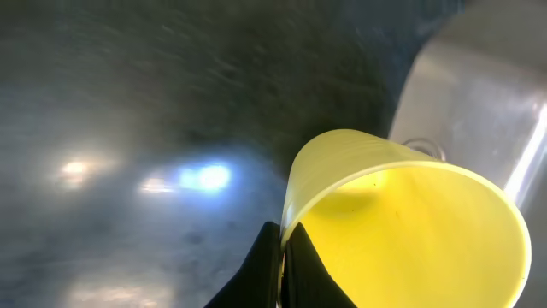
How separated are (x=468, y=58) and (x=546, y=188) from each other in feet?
0.49

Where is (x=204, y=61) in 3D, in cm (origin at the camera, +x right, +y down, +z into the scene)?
(-3.2, -4.8, 14.3)

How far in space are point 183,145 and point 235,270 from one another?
0.09 meters

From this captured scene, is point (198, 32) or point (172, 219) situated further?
point (172, 219)

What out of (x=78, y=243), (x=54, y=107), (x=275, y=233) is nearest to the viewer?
(x=275, y=233)

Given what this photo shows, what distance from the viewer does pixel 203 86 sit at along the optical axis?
147 mm

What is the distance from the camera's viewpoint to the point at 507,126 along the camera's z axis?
0.21 meters

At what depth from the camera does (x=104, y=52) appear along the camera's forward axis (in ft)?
0.43

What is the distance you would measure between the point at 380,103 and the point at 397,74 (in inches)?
0.80

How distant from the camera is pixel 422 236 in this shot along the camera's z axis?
4.71 inches

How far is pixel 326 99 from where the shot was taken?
0.17 m

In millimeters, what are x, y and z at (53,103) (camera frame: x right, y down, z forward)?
(-102, -24, 131)

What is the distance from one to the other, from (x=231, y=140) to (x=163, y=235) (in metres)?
0.07

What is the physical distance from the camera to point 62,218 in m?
0.15

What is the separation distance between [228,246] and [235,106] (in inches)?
3.52

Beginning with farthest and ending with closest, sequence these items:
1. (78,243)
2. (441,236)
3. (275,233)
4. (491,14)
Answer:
(491,14)
(78,243)
(441,236)
(275,233)

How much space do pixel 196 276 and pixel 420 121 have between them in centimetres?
18.3

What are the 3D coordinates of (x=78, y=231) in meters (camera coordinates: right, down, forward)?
(-0.104, 0.042, 0.151)

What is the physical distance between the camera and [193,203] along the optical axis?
0.16 meters

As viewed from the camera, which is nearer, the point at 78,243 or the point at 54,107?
the point at 54,107

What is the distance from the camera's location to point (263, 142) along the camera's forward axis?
0.17 metres

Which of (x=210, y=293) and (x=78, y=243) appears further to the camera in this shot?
(x=210, y=293)

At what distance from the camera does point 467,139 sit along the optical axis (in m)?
0.21
